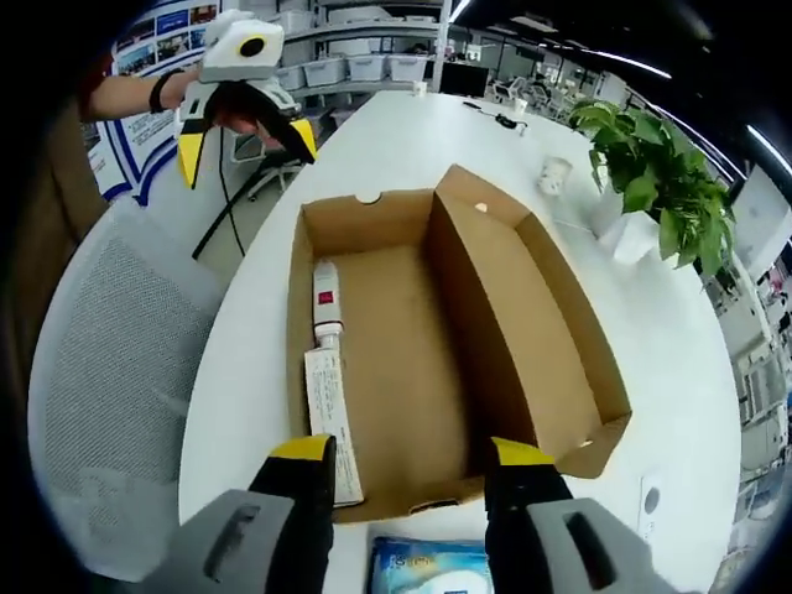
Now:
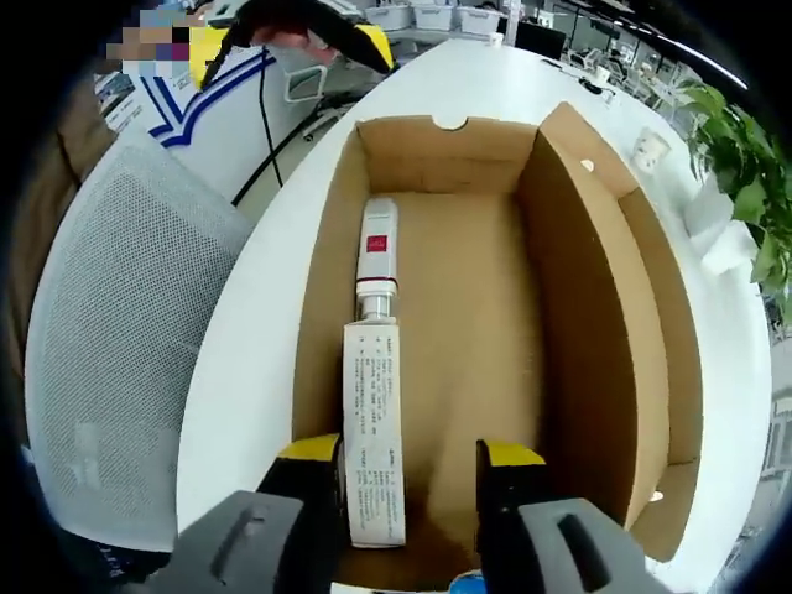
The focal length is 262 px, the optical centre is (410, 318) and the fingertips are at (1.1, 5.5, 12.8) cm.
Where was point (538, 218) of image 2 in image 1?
[441, 259]
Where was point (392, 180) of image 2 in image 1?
[332, 246]
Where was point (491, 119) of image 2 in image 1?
[400, 190]
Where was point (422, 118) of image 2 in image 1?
[348, 197]
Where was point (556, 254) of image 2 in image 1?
[455, 283]
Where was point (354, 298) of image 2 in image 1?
[314, 338]
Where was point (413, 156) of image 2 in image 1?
[345, 226]
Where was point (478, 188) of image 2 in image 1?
[396, 242]
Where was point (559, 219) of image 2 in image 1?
[454, 258]
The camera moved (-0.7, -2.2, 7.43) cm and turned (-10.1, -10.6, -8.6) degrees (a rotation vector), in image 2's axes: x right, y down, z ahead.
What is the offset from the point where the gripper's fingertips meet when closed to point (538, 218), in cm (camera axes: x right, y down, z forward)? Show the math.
In image 1: (441, 259)
Lens distortion: too large to triangulate
Estimated depth ≈ 18.7 cm
Right of the camera ≈ 10.7 cm
Down from the camera ≈ -8.3 cm
From the fingertips = (right, down, depth) - fingertips = (10.7, -8.3, 18.7) - (1.1, 5.5, 12.8) = (9.6, -13.8, 5.9) cm
Between the fingers? no
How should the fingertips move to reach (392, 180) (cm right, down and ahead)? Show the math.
In image 1: (332, 246)
Lens distortion: small
Corrected for the turn = (332, 246) rotated by (10.1, 10.6, 8.6) degrees = (394, 189)
Shift in y = 189 - 180 = 9 px, too small to triangulate
Estimated depth ≈ 21.9 cm
Right of the camera ≈ -1.6 cm
Down from the camera ≈ -12.9 cm
From the fingertips = (right, down, depth) - fingertips = (-1.6, -12.9, 21.9) - (1.1, 5.5, 12.8) = (-2.7, -18.4, 9.1) cm
Between the fingers? no
